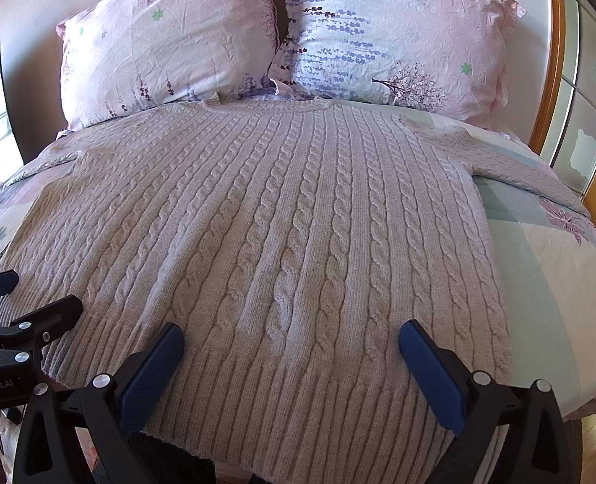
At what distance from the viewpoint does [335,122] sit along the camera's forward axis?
0.858ft

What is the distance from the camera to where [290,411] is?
0.248ft

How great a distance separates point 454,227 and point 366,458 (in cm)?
13.7

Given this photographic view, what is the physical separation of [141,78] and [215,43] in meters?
0.160

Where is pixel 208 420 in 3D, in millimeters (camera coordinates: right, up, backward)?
(-31, -63, -71)

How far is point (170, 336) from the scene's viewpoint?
83 millimetres

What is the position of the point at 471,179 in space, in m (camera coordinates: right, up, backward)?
(0.150, 0.055, -0.182)

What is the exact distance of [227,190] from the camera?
0.162m

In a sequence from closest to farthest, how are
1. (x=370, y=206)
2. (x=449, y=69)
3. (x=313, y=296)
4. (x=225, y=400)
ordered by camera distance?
(x=225, y=400) → (x=313, y=296) → (x=370, y=206) → (x=449, y=69)

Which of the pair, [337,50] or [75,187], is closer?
[75,187]

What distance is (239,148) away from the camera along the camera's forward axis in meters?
0.209

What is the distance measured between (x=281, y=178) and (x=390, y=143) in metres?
0.122

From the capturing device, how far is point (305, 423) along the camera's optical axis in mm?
72

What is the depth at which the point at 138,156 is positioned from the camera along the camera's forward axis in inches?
8.33

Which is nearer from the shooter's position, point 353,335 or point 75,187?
point 353,335

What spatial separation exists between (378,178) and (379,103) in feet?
0.975

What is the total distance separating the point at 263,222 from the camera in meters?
0.141
